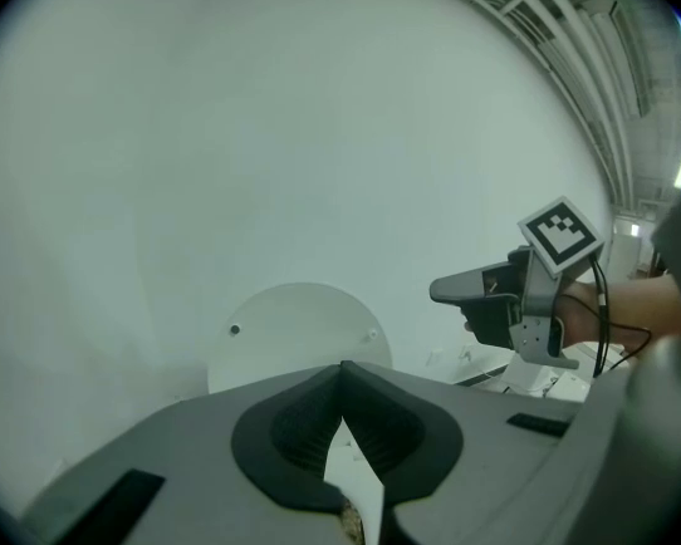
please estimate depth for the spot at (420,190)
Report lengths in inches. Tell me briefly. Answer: From the lens, the spot at (420,190) is about 22.8 in away.
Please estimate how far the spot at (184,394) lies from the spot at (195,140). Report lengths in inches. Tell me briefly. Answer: The distance of the spot at (184,394) from the spot at (195,140) is about 39.1 in.
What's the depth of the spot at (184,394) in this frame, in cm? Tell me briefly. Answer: The camera is separated from the spot at (184,394) by 60.5 cm.
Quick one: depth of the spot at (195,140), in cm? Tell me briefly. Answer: The distance between the lens and the spot at (195,140) is 39.9 cm.
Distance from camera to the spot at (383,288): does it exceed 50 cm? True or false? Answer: true
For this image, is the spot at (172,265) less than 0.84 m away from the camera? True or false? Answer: true
